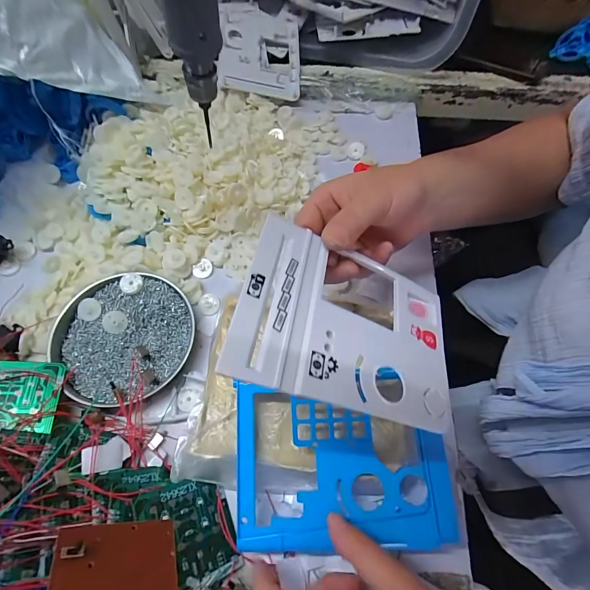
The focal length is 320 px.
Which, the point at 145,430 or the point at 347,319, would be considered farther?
the point at 145,430

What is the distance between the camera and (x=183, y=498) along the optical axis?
0.249 m

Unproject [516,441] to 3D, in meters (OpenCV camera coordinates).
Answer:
(0.157, 0.104, 0.232)

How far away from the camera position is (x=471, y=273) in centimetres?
91.0

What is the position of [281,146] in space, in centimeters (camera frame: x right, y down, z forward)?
(-1.9, -19.8, 44.3)

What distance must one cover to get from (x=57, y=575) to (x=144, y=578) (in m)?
0.051

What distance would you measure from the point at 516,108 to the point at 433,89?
13.6 cm

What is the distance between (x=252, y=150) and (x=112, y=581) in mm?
436

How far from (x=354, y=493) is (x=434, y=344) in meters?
0.126

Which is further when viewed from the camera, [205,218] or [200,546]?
[205,218]

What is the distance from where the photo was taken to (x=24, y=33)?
0.322 meters

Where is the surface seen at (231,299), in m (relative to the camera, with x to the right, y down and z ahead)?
(-0.063, 0.005, 0.320)

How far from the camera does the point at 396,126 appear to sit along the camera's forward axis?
19.73 inches

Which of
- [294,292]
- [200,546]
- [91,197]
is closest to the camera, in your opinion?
[294,292]

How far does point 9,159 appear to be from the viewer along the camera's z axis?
1.370 ft

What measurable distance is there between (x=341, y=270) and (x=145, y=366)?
0.218 meters

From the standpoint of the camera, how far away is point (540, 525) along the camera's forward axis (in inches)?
11.31

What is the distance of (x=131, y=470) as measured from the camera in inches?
9.78

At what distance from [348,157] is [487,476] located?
0.410 metres

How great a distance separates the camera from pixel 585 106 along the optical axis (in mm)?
305

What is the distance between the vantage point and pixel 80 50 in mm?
370

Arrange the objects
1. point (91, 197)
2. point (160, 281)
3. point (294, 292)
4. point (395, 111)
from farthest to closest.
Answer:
point (395, 111) → point (91, 197) → point (160, 281) → point (294, 292)
